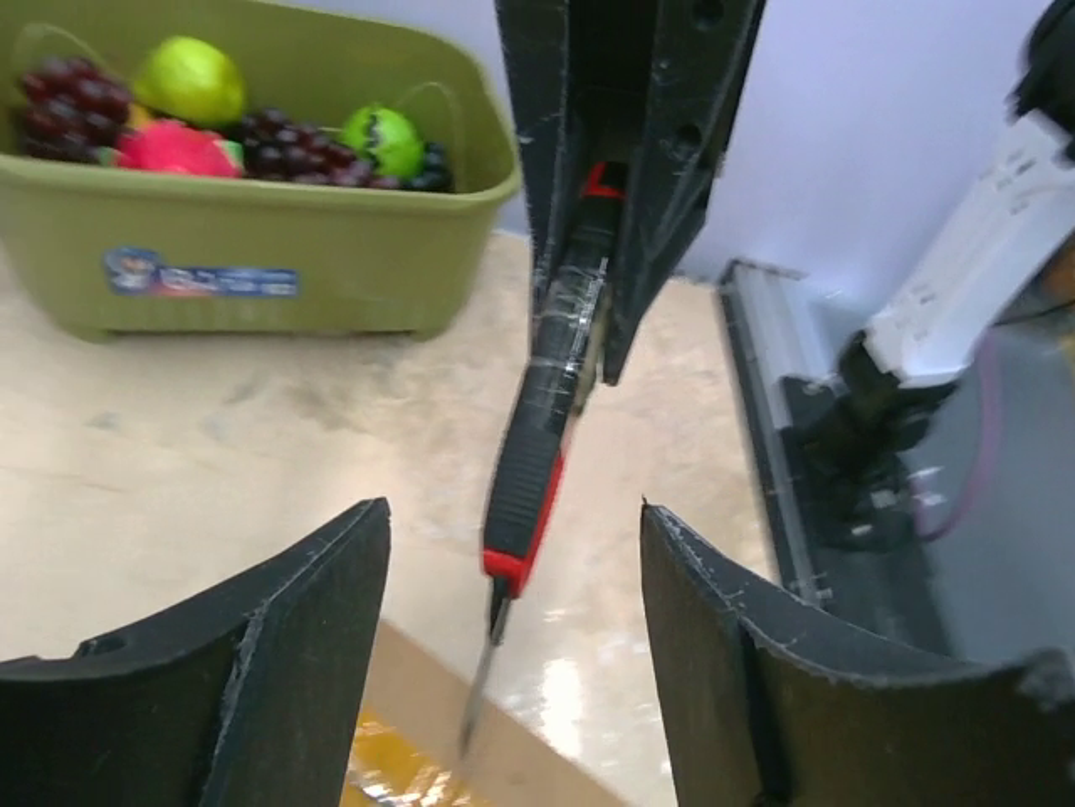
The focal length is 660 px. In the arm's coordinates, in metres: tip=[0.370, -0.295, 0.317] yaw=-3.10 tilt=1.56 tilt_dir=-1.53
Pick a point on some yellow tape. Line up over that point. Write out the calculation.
Yellow tape: pixel (387, 765)
Spot straight below the gripper: (481, 600)
Offset right in the image ≈ -0.018 m
Offset up in the image ≈ -0.017 m
Image right, in the arm's axes = (cos(yaw), sin(yaw)) = (cos(-3.10), sin(-3.10)) = (-0.999, -0.042)
Image up, in the arm's axes = (-sin(yaw), cos(yaw)) = (0.042, -0.999)
Move = offset right × image right + offset up × image up = -0.018 × (-0.999, -0.042) + (-0.017) × (0.042, -0.999) = (0.017, 0.018) m
New position = tip + move = (0.370, -0.295) + (0.017, 0.018) = (0.387, -0.277) m
Distance to move = √(0.017² + 0.018²) = 0.025 m
Already lined up (within 0.02 m)? 0.025 ≥ 0.02, so no
